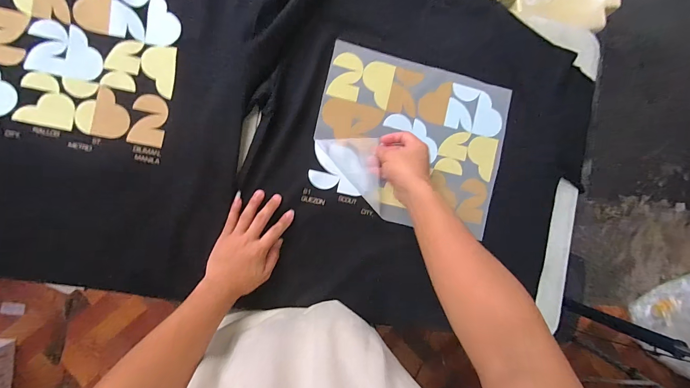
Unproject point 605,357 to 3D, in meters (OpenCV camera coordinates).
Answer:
(1.191, 0.750, 1.422)

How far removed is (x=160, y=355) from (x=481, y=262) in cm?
37.7

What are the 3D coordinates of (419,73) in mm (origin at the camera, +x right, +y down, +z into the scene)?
(133, -215, 554)

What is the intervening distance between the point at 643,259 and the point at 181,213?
6.895 feet

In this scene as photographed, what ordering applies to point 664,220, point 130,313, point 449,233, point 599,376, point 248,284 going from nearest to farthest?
point 449,233, point 248,284, point 130,313, point 599,376, point 664,220

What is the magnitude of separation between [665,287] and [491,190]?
1713 mm

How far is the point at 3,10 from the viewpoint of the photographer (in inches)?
18.44

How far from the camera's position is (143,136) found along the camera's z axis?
498 millimetres

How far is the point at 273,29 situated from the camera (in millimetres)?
496

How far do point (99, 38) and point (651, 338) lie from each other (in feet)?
5.10

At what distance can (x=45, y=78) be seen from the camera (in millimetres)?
484

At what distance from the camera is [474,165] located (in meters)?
0.57

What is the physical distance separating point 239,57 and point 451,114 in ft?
1.24

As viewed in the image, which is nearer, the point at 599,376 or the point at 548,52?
the point at 548,52

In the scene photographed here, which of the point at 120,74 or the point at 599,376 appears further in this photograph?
the point at 599,376

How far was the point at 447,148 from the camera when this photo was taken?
565 millimetres

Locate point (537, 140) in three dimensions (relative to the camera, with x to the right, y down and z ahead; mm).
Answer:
(374, -104, 602)

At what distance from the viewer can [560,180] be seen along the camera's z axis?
58.8 cm

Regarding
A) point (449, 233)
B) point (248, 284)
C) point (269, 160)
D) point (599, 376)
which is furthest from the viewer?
point (599, 376)

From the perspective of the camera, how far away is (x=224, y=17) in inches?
19.68

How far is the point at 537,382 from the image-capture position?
0.877 ft

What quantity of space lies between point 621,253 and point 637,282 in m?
0.17
